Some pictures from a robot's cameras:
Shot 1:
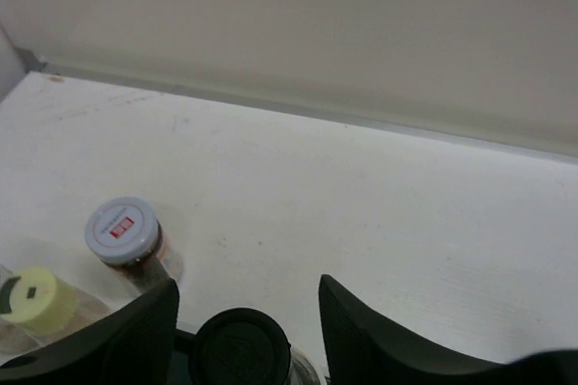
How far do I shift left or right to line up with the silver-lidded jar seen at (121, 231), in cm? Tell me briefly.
11.2 centimetres left or so.
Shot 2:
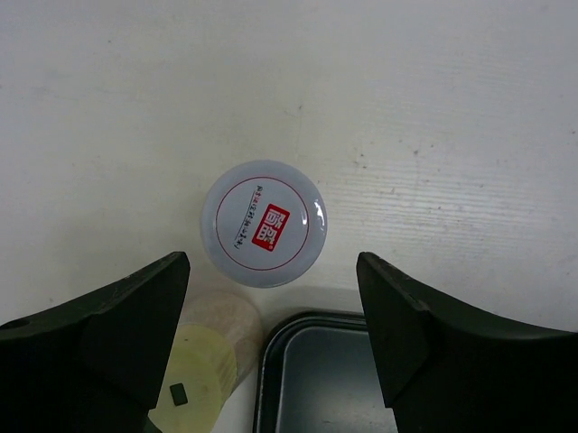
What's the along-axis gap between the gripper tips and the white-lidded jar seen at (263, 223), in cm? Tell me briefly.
The white-lidded jar seen at (263, 223): 2.3 centimetres.
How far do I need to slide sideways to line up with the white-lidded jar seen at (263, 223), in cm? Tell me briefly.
0.4 centimetres left, more or less.
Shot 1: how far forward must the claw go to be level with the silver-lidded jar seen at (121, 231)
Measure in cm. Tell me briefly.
About 13.5 centimetres.
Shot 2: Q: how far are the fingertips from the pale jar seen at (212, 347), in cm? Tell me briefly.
It measures 5.6 centimetres.
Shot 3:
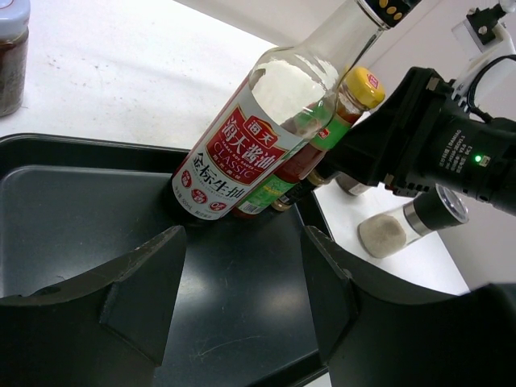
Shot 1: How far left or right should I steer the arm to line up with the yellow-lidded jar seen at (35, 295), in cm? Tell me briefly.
16.5 centimetres left, approximately.
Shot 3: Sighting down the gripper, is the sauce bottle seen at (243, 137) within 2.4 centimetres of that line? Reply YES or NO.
YES
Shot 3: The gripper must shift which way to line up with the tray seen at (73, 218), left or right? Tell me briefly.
I'm going with left.
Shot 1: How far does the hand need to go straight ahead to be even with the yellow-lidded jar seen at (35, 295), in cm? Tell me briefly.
7.4 centimetres in the pointing direction.
